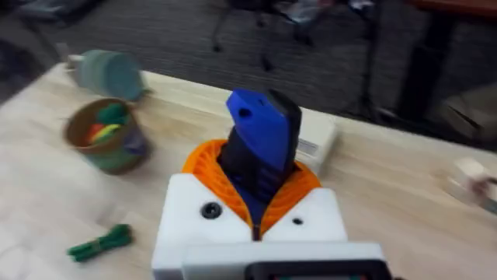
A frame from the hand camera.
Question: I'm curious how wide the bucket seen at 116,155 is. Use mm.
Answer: Around 115 mm

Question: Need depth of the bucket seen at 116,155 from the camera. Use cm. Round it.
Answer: Around 54 cm

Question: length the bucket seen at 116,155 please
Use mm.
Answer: Around 164 mm

